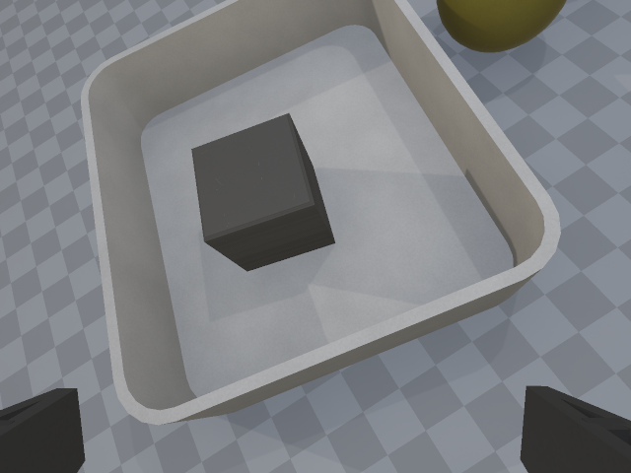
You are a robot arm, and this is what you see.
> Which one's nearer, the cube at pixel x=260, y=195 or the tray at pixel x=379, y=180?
the cube
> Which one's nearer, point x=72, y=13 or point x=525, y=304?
point x=525, y=304
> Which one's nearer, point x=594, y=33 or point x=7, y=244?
point x=594, y=33
